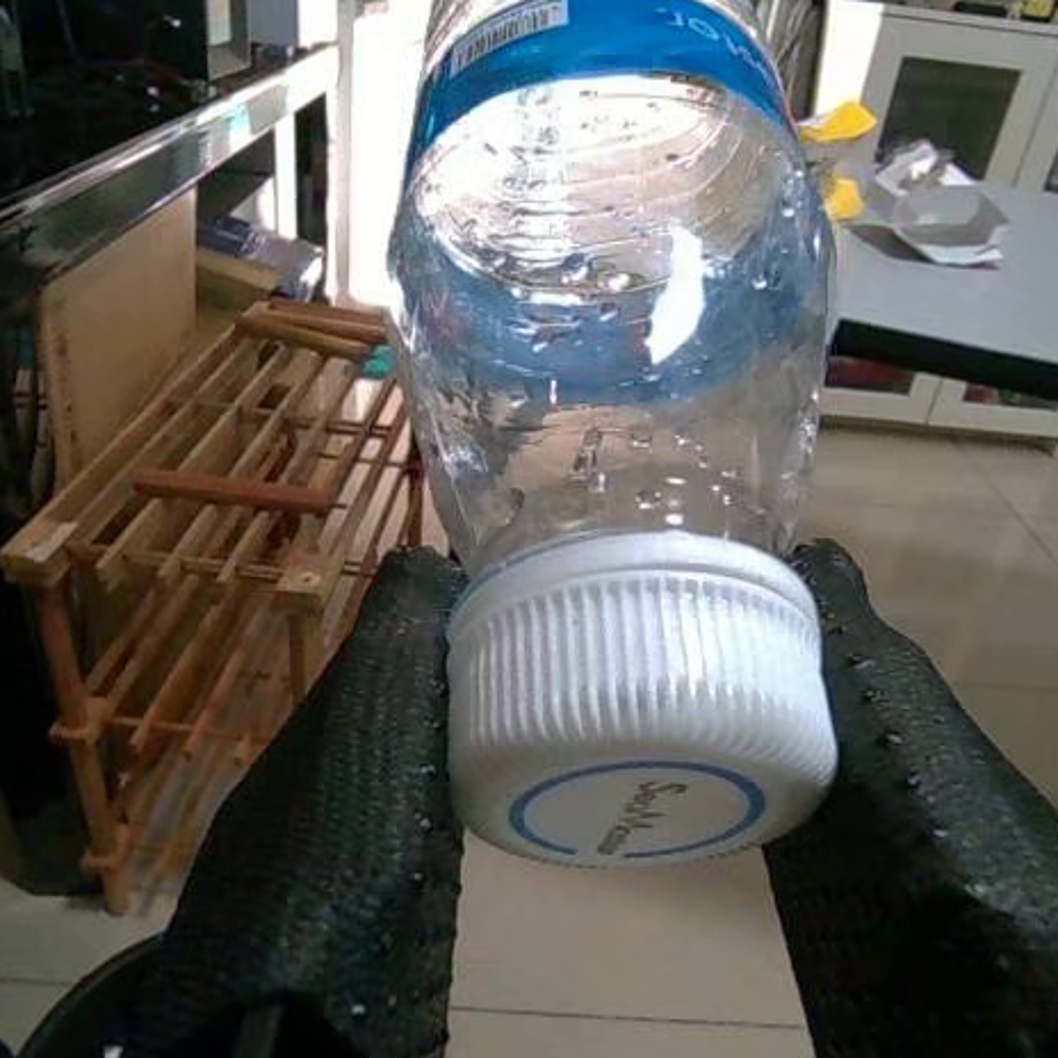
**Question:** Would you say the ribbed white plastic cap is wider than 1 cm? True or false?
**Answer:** True

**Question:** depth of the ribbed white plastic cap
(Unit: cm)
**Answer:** 6 cm

